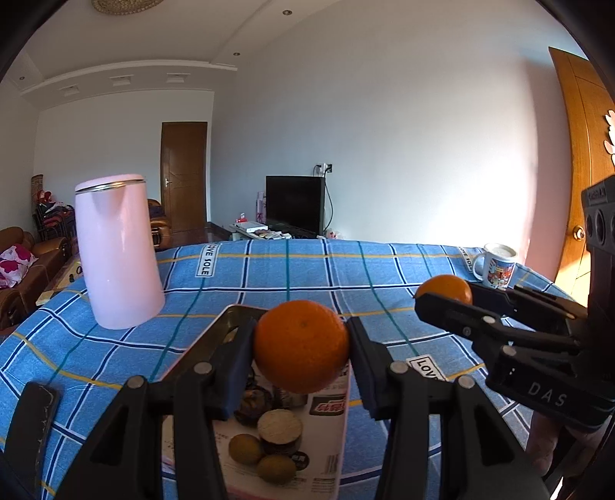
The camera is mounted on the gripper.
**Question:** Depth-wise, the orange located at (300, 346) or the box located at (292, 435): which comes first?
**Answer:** the orange

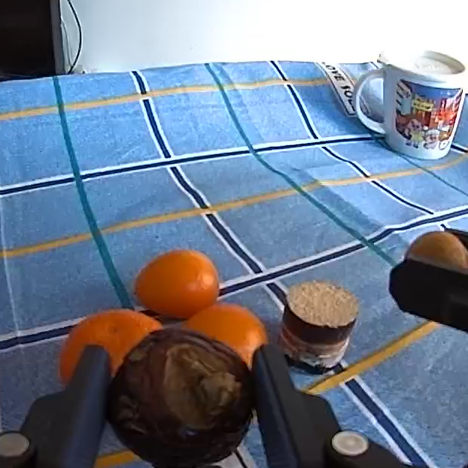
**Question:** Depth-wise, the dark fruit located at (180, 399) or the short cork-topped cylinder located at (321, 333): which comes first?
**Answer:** the dark fruit

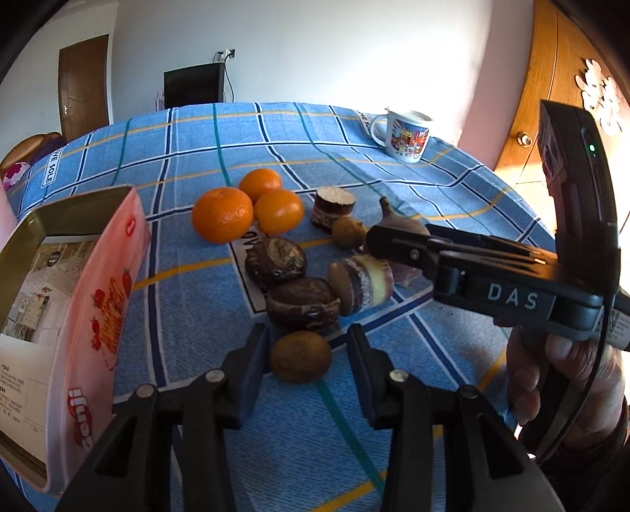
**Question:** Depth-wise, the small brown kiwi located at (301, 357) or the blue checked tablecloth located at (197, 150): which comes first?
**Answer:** the small brown kiwi

